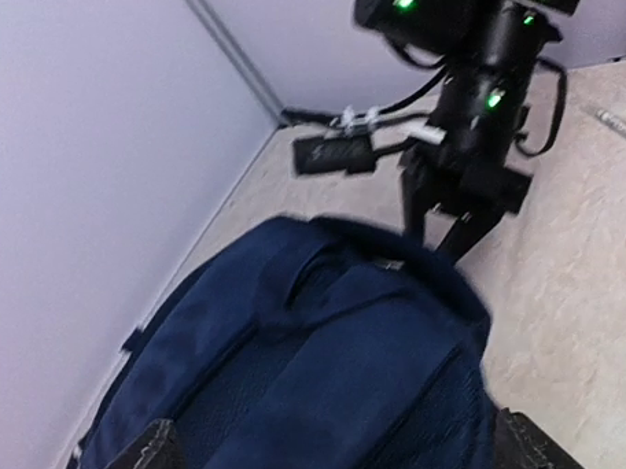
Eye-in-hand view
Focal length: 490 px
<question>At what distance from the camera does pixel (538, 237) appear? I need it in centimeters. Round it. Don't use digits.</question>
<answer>Forty-two centimetres</answer>
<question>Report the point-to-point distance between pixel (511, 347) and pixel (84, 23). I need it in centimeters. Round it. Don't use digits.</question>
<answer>Seventy-four centimetres</answer>
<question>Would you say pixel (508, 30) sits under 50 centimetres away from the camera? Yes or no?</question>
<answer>Yes</answer>
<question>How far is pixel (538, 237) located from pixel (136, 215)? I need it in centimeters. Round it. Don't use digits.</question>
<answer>Fifty-nine centimetres</answer>
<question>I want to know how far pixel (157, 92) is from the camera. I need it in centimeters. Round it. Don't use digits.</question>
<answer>Seventy-seven centimetres</answer>
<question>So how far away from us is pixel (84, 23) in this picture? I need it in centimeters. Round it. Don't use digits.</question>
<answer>Sixty-seven centimetres</answer>
